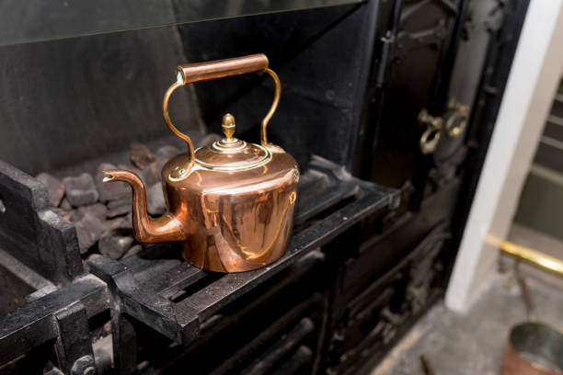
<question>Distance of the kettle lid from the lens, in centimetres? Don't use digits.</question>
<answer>Ninety-nine centimetres.</answer>
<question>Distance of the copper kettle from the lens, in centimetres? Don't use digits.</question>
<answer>Ninety-four centimetres.</answer>
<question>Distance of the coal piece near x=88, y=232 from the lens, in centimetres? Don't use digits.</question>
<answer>One hundred seventeen centimetres.</answer>
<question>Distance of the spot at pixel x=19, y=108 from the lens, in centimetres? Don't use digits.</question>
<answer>One hundred twenty-three centimetres.</answer>
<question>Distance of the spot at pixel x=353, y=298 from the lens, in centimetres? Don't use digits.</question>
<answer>One hundred sixty-four centimetres.</answer>
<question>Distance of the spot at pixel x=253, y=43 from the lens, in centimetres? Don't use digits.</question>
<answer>One hundred thirty-eight centimetres.</answer>
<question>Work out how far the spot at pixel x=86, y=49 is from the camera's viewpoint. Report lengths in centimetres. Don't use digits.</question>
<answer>One hundred thirty-one centimetres.</answer>
